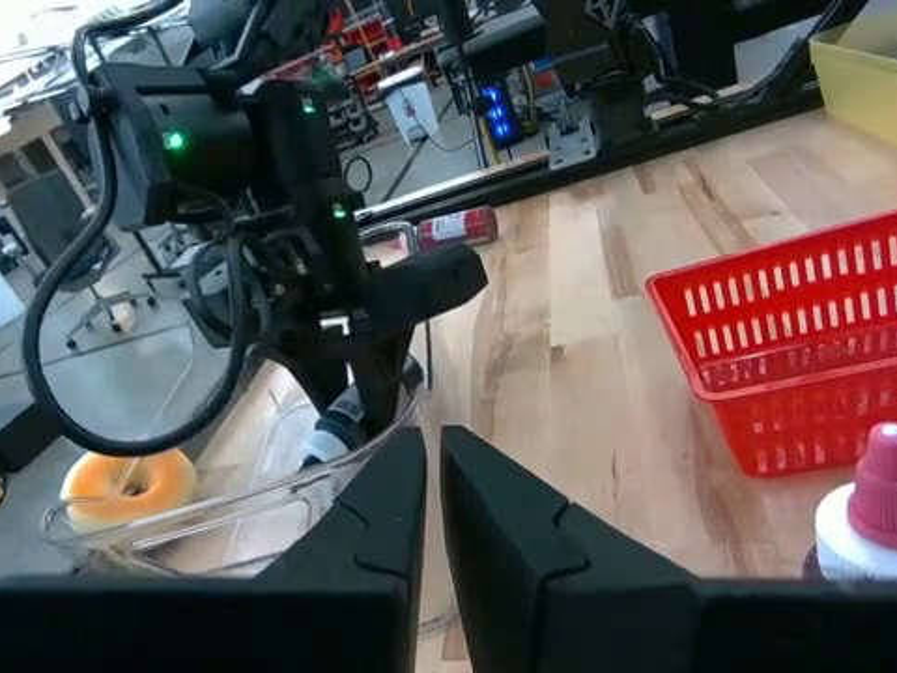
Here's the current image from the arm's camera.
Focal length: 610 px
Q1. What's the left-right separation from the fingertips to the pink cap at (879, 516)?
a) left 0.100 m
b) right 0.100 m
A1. b

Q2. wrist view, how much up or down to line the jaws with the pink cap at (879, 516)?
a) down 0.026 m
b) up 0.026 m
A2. a

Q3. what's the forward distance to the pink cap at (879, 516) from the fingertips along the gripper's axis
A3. 0.014 m.

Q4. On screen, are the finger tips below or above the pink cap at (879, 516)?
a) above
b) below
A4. a

